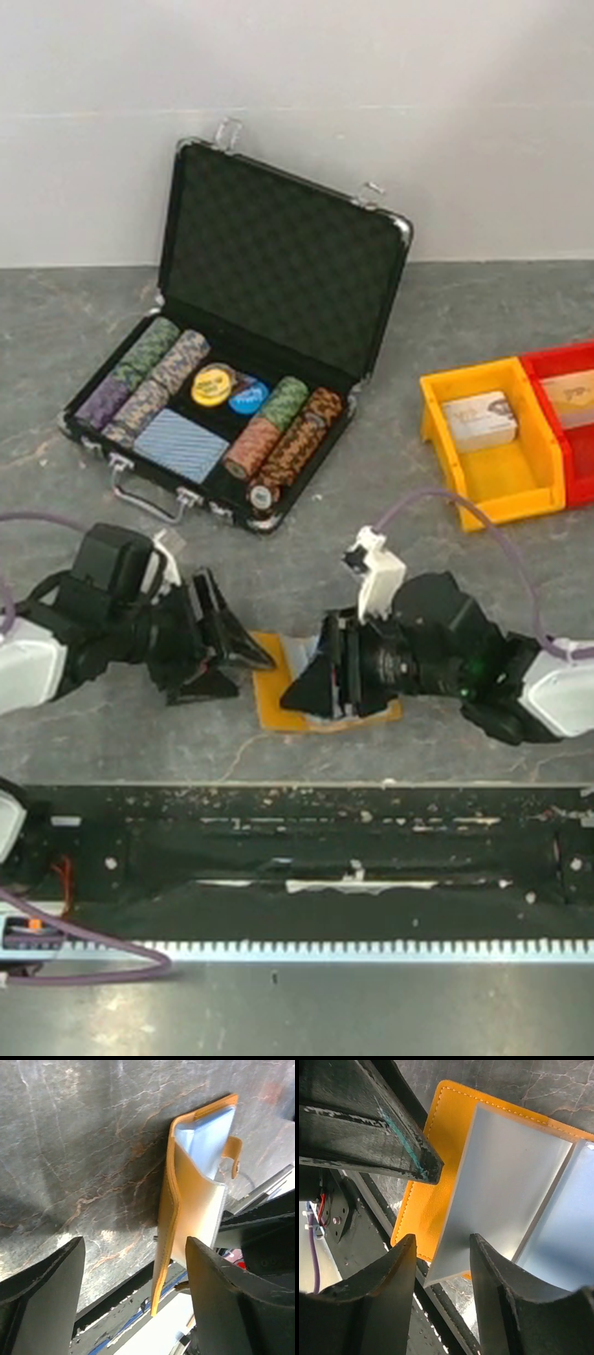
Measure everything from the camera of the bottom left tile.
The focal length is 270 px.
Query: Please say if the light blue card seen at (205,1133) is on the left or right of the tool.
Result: Right.
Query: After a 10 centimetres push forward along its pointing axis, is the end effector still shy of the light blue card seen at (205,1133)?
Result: No.
